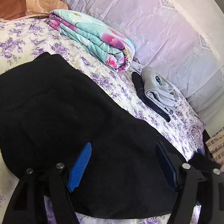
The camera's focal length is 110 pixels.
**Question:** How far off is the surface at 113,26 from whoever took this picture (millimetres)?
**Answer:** Approximately 631 millimetres.

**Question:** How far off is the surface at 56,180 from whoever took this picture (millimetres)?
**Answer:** Approximately 58 millimetres.

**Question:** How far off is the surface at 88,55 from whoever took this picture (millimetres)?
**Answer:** Approximately 350 millimetres.

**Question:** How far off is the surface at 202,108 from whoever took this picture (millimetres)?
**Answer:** Approximately 870 millimetres.

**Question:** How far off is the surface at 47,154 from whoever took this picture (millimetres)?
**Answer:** Approximately 95 millimetres.

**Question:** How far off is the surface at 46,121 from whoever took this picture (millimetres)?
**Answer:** Approximately 108 millimetres.

